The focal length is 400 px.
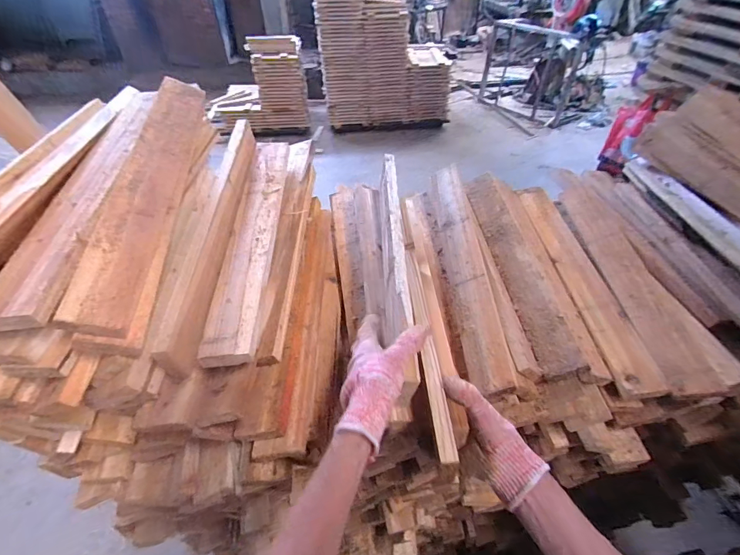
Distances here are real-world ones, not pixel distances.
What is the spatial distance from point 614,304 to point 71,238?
0.777m

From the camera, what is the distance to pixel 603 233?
2.509 feet

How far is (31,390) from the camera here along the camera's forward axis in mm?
442

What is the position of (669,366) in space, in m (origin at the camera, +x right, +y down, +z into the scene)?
(0.434, 0.130, 0.544)

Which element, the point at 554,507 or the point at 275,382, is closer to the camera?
the point at 554,507

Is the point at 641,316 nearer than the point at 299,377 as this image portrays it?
No

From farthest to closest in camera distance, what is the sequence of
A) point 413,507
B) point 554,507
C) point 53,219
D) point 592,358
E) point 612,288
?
point 413,507 → point 612,288 → point 592,358 → point 53,219 → point 554,507

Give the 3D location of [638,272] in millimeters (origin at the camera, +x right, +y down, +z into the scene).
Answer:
(476, -7, 680)

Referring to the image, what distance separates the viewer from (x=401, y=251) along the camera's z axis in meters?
0.594

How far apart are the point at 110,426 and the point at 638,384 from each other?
73.9 centimetres

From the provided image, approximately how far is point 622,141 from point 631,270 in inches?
71.81

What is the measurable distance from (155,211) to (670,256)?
82.9 cm

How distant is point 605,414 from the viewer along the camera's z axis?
1.775 ft

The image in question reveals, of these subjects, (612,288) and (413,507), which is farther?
(413,507)

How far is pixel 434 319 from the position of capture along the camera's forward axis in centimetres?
52.8

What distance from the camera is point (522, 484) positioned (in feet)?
1.307

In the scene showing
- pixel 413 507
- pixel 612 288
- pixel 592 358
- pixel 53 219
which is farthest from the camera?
pixel 413 507

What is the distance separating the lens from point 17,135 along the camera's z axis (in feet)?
2.187

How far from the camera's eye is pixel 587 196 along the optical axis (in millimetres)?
830

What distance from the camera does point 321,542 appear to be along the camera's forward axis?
352mm

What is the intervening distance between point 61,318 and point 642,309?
0.787 m

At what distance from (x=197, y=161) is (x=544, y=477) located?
683 millimetres

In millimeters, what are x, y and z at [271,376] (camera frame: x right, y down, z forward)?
(-126, 130, 511)
